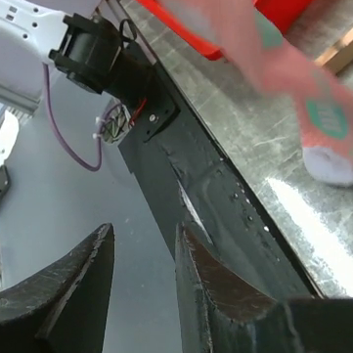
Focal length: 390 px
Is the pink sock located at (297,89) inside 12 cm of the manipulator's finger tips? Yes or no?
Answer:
no
